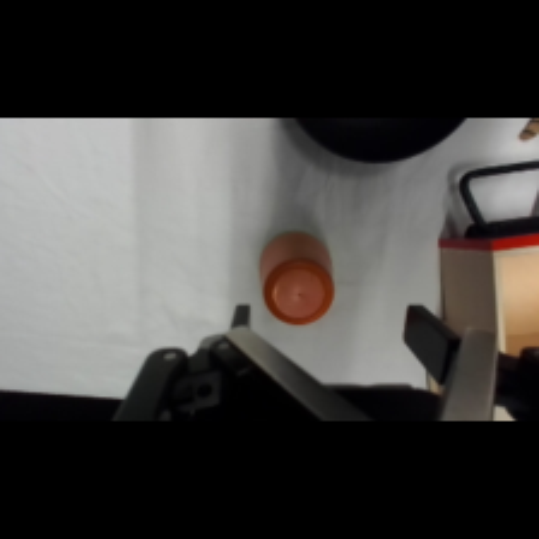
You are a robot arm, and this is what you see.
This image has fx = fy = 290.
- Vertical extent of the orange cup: 8.6 cm
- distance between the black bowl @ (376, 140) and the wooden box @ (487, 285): 16.8 cm
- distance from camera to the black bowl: 28.5 cm
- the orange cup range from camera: 25.2 cm
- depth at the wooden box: 25.7 cm
